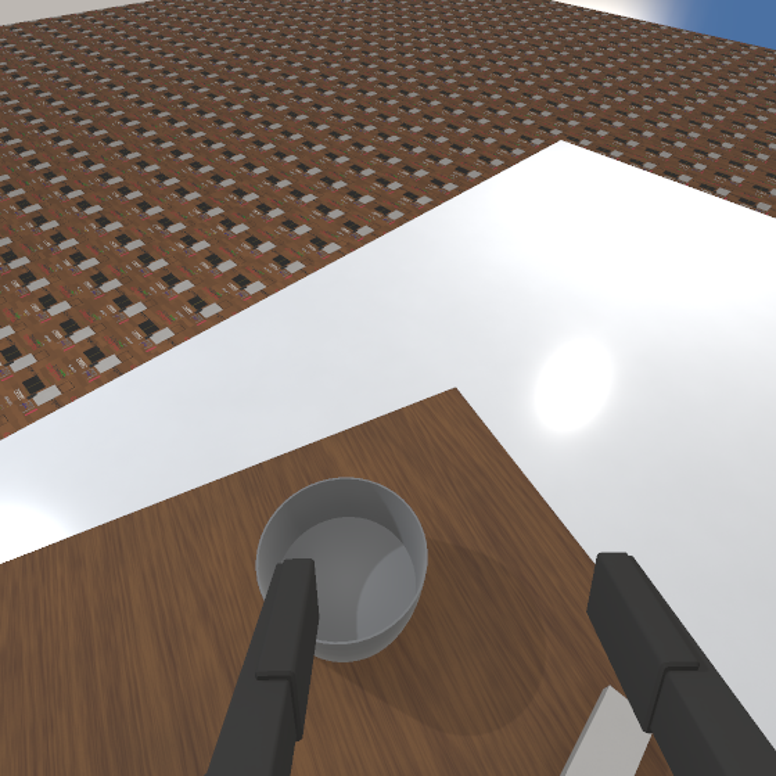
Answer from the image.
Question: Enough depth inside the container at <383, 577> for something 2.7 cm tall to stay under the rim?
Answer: yes

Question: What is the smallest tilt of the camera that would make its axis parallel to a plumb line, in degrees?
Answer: 41

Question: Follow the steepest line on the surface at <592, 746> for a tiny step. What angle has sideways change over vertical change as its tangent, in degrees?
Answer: 90

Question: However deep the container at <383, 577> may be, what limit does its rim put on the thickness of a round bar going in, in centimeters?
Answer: 8.2

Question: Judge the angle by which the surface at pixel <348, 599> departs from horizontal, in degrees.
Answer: 0

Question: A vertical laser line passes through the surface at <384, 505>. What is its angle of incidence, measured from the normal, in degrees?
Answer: 88

